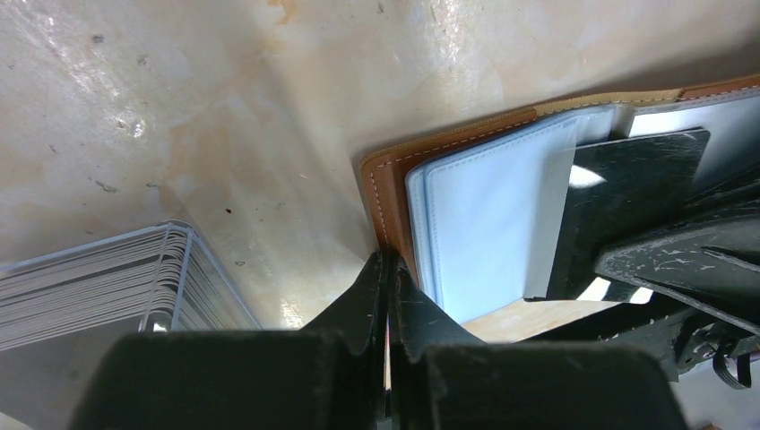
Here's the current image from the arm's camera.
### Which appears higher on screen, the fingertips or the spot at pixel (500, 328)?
the fingertips

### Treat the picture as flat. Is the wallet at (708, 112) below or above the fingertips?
above

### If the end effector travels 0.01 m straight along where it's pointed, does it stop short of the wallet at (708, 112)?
yes

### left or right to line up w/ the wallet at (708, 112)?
right

